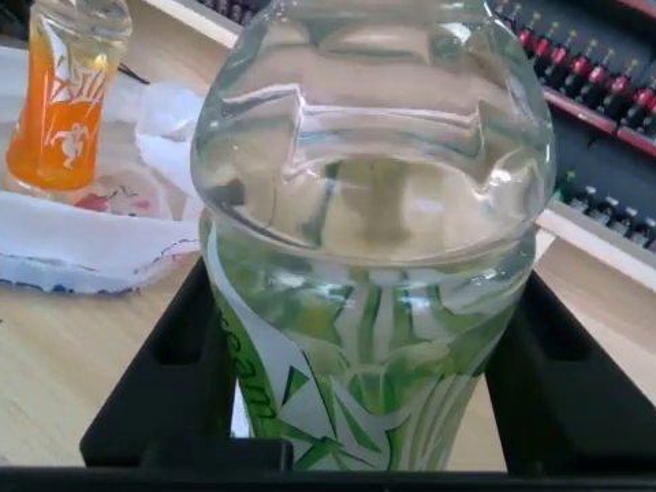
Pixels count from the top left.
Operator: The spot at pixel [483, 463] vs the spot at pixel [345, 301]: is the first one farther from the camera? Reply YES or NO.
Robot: YES
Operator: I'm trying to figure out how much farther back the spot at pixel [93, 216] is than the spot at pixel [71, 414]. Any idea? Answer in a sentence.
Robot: The spot at pixel [93, 216] is farther by 58 millimetres.
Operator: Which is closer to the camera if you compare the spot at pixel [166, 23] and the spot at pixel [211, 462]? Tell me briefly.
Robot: The spot at pixel [211, 462], by the look of it.
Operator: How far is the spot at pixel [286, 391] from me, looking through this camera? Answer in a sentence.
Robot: Its depth is about 85 millimetres.
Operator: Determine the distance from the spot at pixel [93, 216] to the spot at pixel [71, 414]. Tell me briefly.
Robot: approx 132 millimetres
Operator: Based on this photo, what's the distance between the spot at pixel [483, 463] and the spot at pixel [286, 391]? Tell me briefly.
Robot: ~351 millimetres
